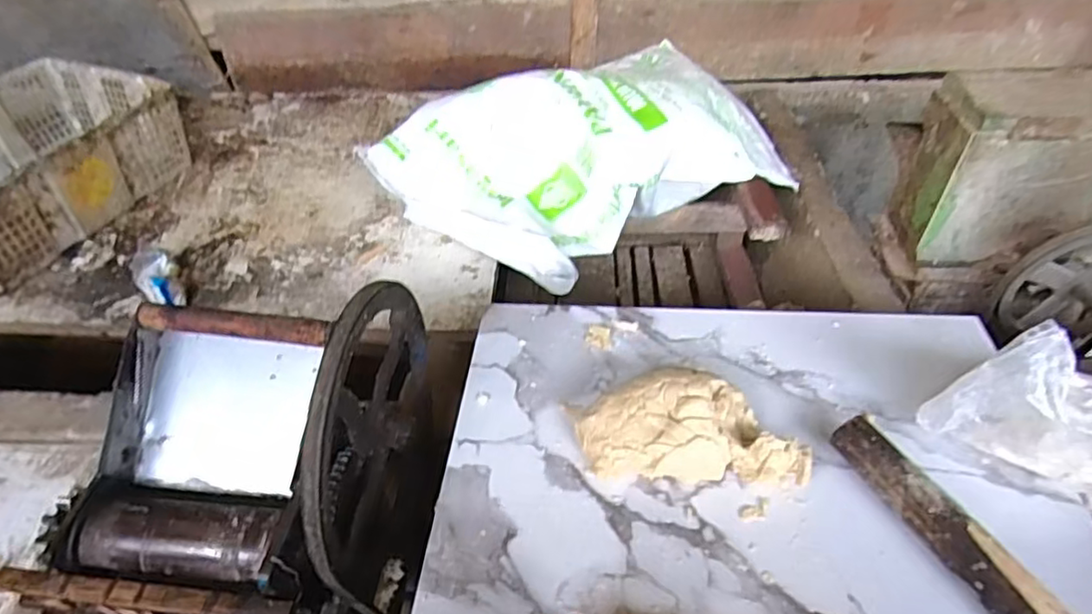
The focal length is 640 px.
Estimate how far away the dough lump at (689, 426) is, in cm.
51.8
